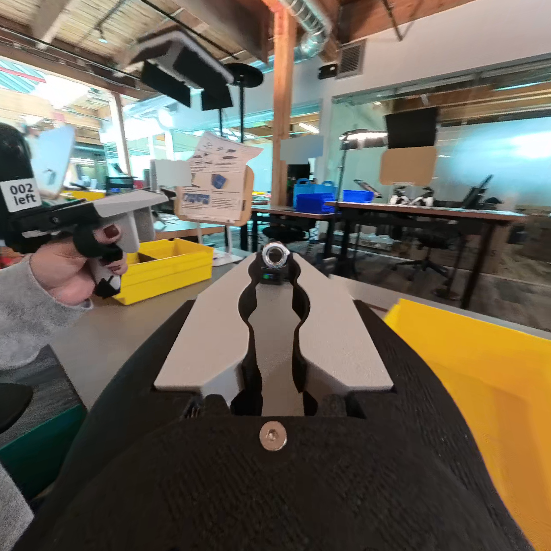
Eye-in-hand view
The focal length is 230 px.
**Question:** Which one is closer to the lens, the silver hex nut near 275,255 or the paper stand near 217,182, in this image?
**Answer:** silver hex nut

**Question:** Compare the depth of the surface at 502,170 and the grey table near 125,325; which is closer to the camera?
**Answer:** grey table near 125,325

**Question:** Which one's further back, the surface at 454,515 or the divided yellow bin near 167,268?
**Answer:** divided yellow bin near 167,268

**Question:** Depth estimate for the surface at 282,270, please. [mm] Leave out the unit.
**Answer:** 730

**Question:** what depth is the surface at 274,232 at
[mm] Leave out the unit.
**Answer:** 2839

